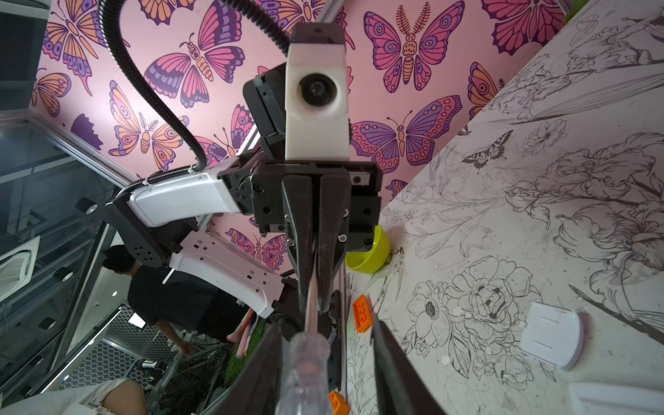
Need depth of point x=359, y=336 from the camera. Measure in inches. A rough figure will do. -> 17 in.
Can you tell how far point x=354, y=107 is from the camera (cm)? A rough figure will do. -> 60 cm.
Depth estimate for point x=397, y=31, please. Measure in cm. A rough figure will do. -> 53 cm.
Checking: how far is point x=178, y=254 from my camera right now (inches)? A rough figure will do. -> 15 in.
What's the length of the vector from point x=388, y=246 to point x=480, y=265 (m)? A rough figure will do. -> 0.19 m.
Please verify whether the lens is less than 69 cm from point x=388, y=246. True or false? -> True.
